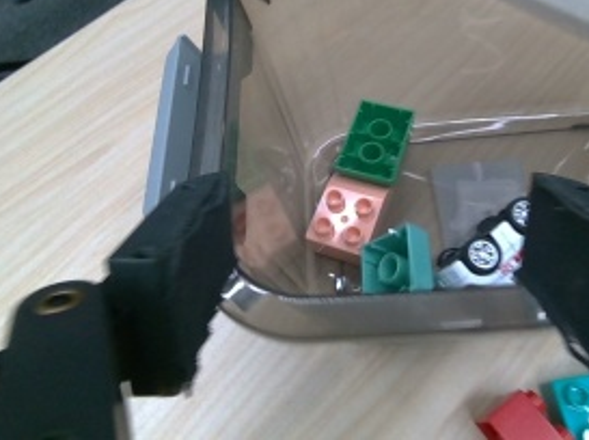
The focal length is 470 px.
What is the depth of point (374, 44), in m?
0.278
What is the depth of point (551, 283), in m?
0.088
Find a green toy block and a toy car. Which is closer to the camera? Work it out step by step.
Green toy block: pixel (367, 160), depth ≈ 25.0 cm
Toy car: pixel (480, 264), depth ≈ 20.0 cm
Compare the depths: 20.0 < 25.0
Closer to the camera: toy car
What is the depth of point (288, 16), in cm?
21.1
